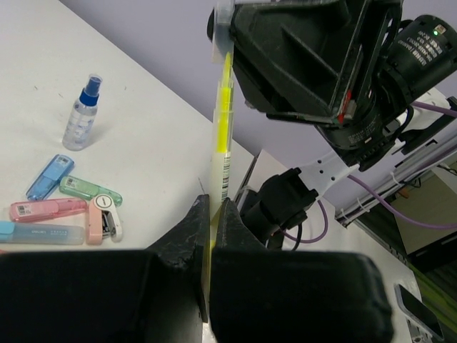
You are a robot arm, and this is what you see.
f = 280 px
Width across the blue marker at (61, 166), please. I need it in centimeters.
Roughly 2.7 centimeters
